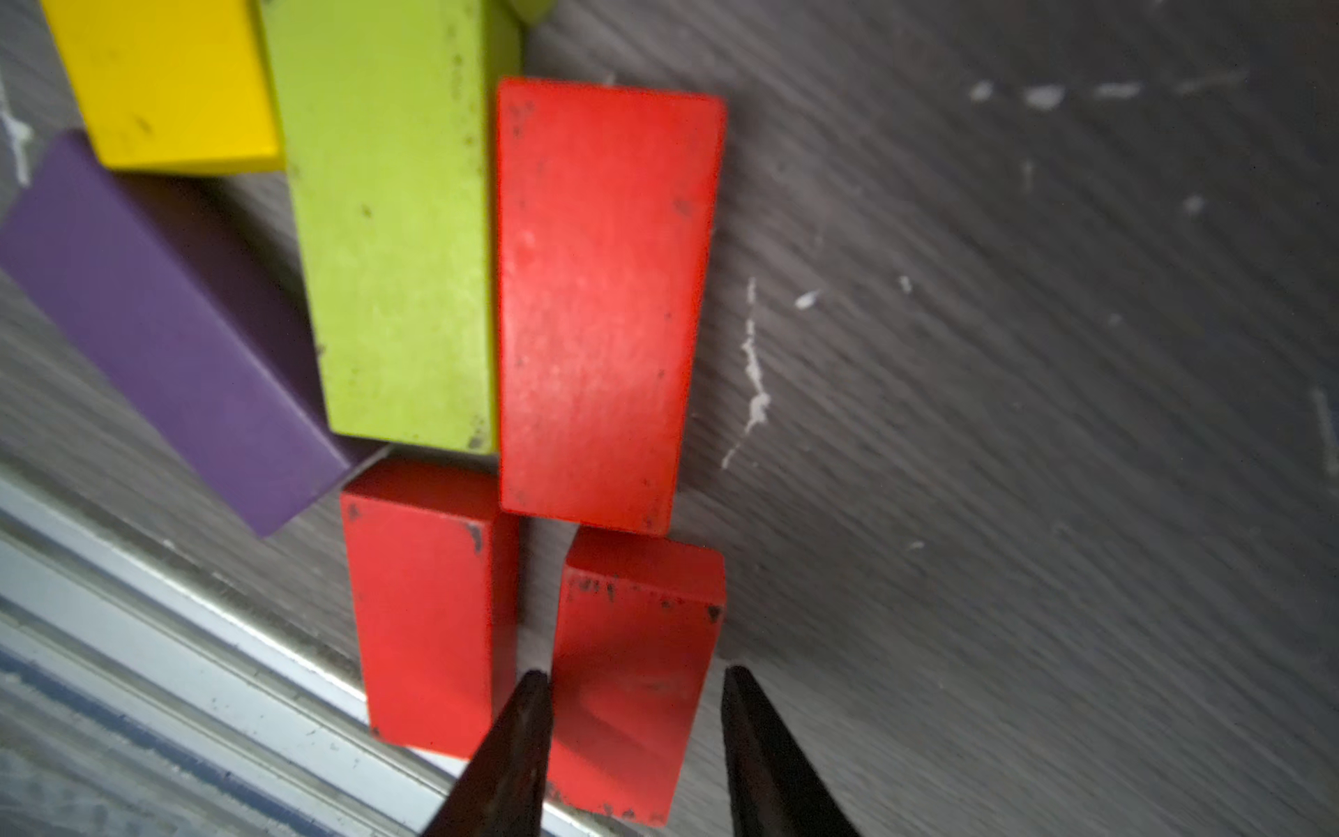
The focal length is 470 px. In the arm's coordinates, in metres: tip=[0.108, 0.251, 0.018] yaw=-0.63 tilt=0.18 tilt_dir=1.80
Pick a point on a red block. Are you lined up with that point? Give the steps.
Red block: at (637, 609)
Going straight down, the gripper lands at: (650, 689)
Gap right in the picture ≈ -0.001 m
Gap up in the picture ≈ 0.022 m
Picture right, in the arm's axes = (cos(yaw), sin(yaw)) = (cos(-0.63), sin(-0.63)) = (0.808, -0.589)
Picture up, in the arm's axes = (-sin(yaw), cos(yaw)) = (0.589, 0.808)
Move = gap right * picture right + gap up * picture up = -0.001 * (0.808, -0.589) + 0.022 * (0.589, 0.808) = (0.012, 0.018) m
New position = tip + move = (0.108, 0.251) + (0.012, 0.018) = (0.120, 0.269) m
Length of the move = sqrt(0.012^2 + 0.018^2) = 0.022 m
Lined up (within 0.02 m)? 0.022 >= 0.02, so no
